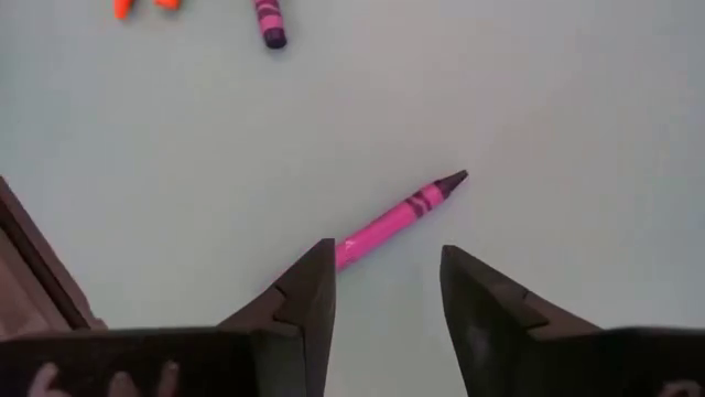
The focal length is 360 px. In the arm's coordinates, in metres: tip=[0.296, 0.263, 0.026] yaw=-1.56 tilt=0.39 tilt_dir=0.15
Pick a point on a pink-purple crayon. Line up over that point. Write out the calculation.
Pink-purple crayon: at (426, 199)
Going straight down, the gripper lands at: (386, 250)
Offset right in the picture: about 0.014 m
Offset up in the picture: about 0.020 m
Picture right, in the arm's axes = (cos(yaw), sin(yaw)) = (cos(-1.56), sin(-1.56)) = (0.011, -1.000)
Picture up, in the arm's axes = (-sin(yaw), cos(yaw)) = (1.000, 0.011)
Move = offset right * picture right + offset up * picture up = 0.014 * (0.011, -1.000) + 0.020 * (1.000, 0.011) = (0.020, -0.014) m
Target = tip + move = (0.296, 0.263) + (0.020, -0.014) = (0.316, 0.249) m
Length of the move = sqrt(0.020^2 + (-0.014)^2) = 0.024 m
Already lined up (within 0.02 m)? 0.024 >= 0.02, so no
